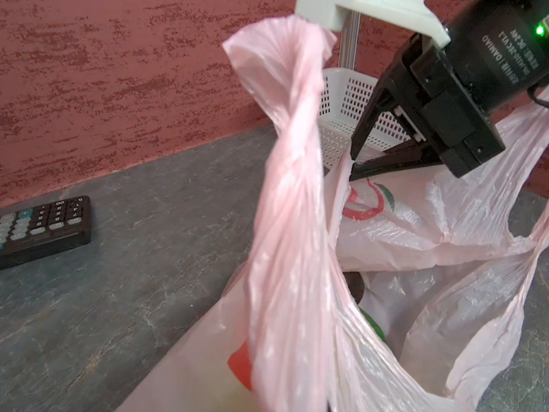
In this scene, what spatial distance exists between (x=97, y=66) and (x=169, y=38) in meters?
0.129

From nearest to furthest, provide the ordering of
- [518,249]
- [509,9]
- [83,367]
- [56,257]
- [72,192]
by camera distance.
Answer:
[509,9] → [518,249] → [83,367] → [56,257] → [72,192]

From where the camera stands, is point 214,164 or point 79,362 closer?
point 79,362

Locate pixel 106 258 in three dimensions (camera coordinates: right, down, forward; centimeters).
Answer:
(-22.8, 6.8, 44.1)

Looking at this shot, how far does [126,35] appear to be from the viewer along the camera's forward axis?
544 millimetres

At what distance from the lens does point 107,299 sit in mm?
390

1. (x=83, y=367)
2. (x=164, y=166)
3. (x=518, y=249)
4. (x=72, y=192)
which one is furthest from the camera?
(x=164, y=166)

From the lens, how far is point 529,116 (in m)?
0.189

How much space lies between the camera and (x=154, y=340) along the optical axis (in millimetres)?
345

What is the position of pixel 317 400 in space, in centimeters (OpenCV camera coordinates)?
(1.1, 4.4, 7.1)

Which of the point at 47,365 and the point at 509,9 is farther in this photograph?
the point at 47,365

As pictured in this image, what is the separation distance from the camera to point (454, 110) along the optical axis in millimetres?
157

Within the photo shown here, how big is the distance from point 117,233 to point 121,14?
32.9 cm

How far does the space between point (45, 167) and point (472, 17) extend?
643 millimetres

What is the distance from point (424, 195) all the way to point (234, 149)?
0.495 meters

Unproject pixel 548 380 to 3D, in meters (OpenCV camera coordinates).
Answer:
(0.292, 0.174, 0.288)

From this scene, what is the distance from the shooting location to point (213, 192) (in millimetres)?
552

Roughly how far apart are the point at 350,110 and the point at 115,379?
679 mm

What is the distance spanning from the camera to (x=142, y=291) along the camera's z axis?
1.303ft

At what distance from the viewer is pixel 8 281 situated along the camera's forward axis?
41.5cm

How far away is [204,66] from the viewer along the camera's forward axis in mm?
643

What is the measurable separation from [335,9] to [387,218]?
0.153 metres

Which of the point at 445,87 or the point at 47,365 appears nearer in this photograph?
the point at 445,87
